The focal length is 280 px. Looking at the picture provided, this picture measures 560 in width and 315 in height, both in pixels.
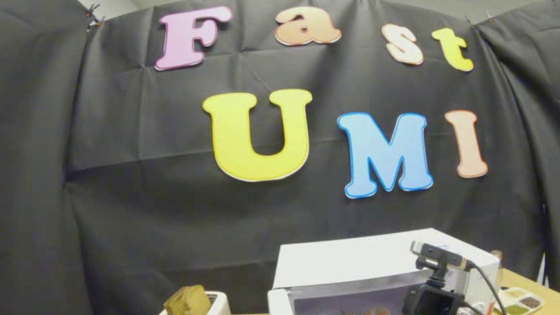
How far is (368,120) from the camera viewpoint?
2.915 feet

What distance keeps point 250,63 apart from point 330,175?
527 mm

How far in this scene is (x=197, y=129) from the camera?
0.82 m

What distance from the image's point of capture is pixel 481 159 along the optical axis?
0.91 metres

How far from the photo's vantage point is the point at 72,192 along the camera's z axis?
67.4 cm

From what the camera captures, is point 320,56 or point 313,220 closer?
point 313,220

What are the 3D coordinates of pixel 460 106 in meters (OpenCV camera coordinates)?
(0.773, -0.287, 0.964)

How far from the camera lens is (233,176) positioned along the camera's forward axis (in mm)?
799

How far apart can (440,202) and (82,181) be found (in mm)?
1255

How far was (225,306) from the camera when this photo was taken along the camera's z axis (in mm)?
512

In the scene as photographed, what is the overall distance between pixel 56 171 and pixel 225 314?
2.251 feet

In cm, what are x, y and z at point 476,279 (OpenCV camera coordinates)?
(36.5, 22.9, 34.4)

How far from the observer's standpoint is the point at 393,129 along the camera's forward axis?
0.90 metres

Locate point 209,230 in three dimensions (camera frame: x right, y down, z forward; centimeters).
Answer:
(-21.1, 24.3, 75.2)

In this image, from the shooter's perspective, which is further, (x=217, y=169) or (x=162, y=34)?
(x=162, y=34)

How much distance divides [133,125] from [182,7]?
69.6 centimetres

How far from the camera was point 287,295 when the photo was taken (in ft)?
1.20

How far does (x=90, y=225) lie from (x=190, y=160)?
40.3 centimetres

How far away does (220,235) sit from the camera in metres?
0.75

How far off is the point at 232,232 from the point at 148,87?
2.097ft

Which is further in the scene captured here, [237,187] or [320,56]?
[320,56]
